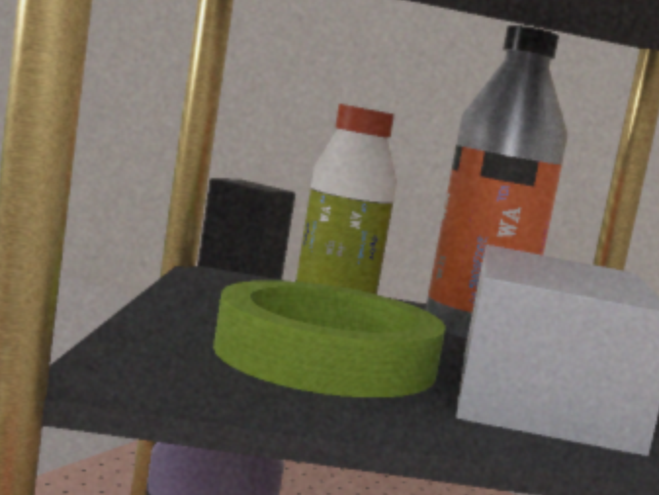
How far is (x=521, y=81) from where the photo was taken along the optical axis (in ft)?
1.562

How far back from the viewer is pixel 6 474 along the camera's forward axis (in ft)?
0.986

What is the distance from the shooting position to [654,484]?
306 mm

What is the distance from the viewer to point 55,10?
0.278 m
